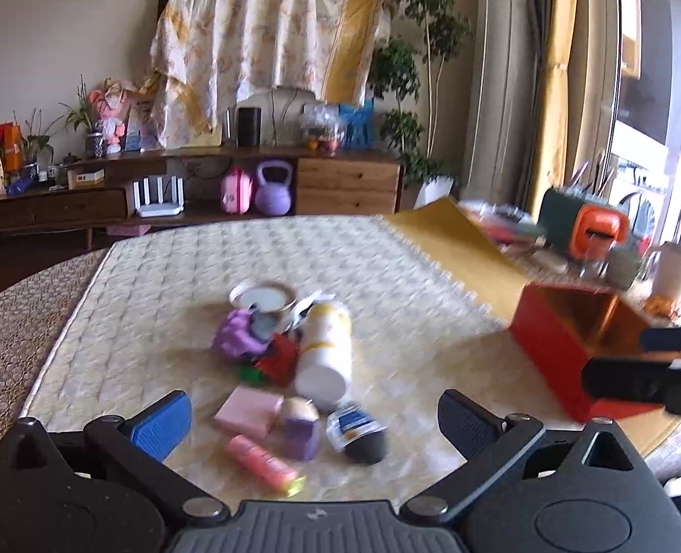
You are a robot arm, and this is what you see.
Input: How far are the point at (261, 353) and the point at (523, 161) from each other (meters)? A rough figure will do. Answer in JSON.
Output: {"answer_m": 1.9}
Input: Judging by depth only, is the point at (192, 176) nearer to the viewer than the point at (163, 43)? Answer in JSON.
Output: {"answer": false}
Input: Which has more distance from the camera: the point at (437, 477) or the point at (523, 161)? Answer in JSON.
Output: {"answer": "point at (523, 161)"}
